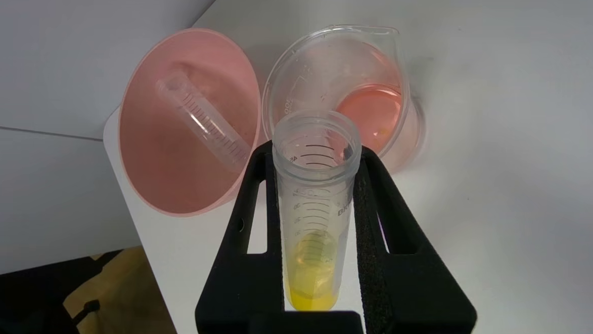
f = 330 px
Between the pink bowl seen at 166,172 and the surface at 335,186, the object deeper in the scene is the pink bowl seen at 166,172.
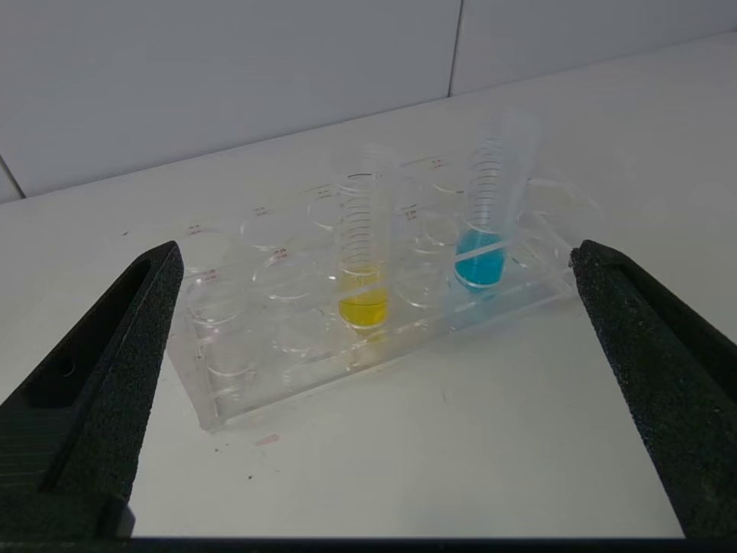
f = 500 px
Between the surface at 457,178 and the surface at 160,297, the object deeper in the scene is the surface at 457,178.
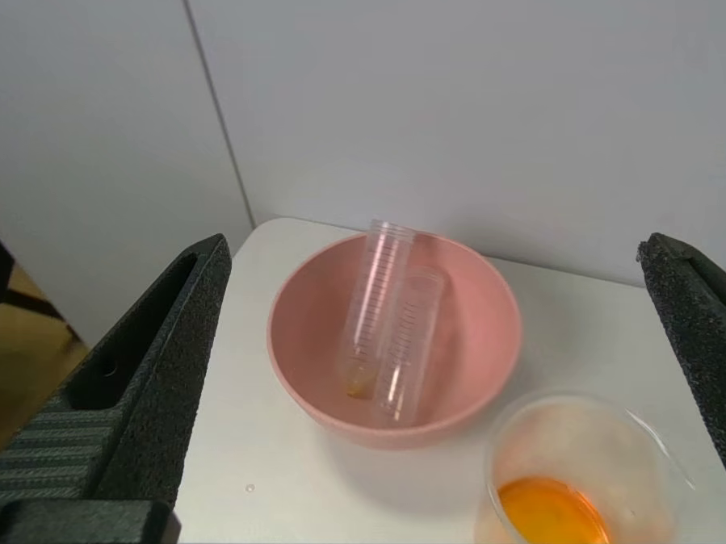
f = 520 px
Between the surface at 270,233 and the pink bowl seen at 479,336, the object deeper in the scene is the surface at 270,233.
